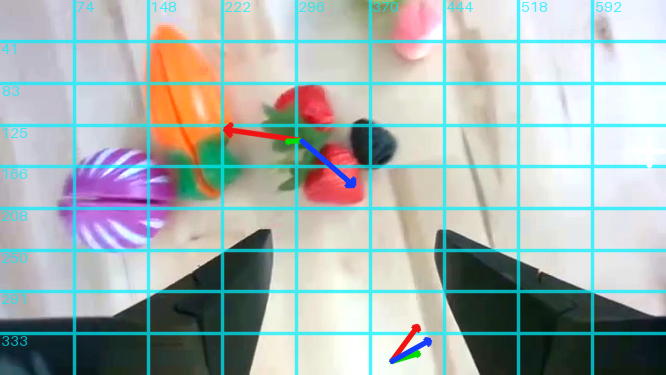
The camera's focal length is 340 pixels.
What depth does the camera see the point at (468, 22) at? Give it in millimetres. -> 195 millimeters.
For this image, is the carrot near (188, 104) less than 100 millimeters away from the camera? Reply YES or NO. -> NO.
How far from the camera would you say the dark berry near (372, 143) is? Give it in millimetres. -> 178 millimeters.
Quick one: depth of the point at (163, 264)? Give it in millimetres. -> 218 millimeters.
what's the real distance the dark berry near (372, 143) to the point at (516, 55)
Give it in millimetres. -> 101 millimeters.
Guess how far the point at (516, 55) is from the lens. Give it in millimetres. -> 193 millimeters.
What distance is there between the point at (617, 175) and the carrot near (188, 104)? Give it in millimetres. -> 232 millimeters.
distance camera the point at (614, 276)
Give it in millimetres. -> 188 millimeters.
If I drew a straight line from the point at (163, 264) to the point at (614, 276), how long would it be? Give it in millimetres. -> 267 millimeters.
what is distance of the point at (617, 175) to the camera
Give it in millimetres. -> 186 millimeters.
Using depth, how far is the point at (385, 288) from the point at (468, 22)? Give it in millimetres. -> 160 millimeters.
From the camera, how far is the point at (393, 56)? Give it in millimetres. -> 201 millimeters.
